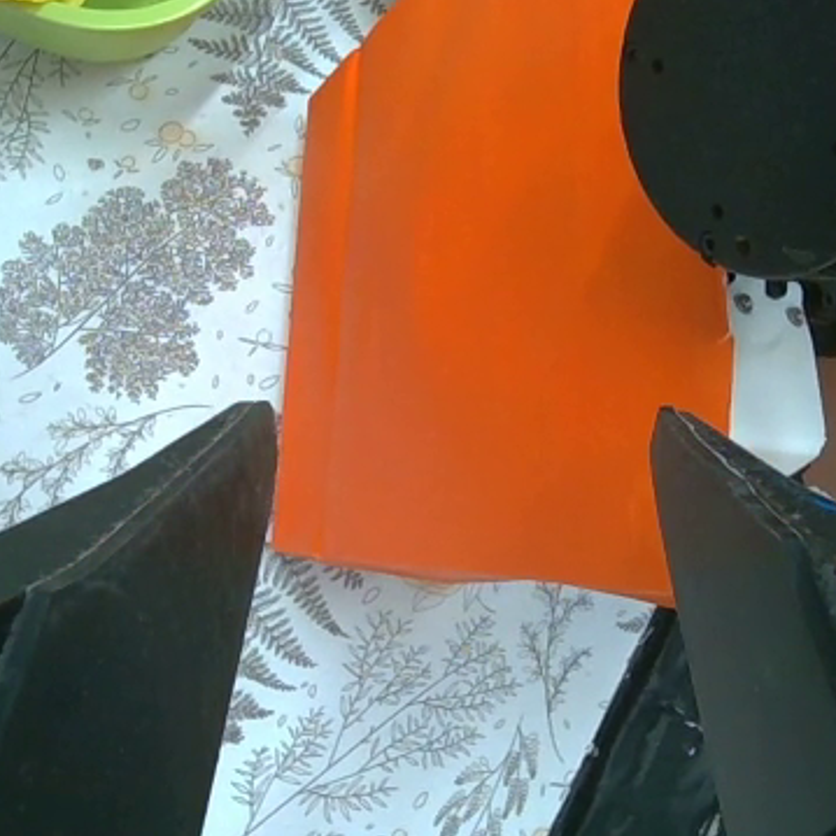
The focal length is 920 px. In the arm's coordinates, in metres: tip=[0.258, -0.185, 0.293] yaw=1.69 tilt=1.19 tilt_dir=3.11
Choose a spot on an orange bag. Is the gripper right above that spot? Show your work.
Orange bag: at (501, 310)
Going straight down, the gripper lands at: (245, 524)
Error right in the picture ~ 0.046 m
Error up in the picture ~ 0.052 m
Picture right, in the arm's axes = (cos(yaw), sin(yaw)) = (cos(1.69), sin(1.69)) = (-0.119, 0.993)
Picture up, in the arm's axes = (-sin(yaw), cos(yaw)) = (-0.993, -0.119)
Move = error right * picture right + error up * picture up = 0.046 * (-0.119, 0.993) + 0.052 * (-0.993, -0.119) = (-0.057, 0.039) m
New position = tip + move = (0.258, -0.185) + (-0.057, 0.039) = (0.201, -0.146) m
Length of the move = sqrt((-0.057)**2 + 0.039**2) = 0.069 m
Lined up (within 0.02 m)? 0.069 >= 0.02, so no
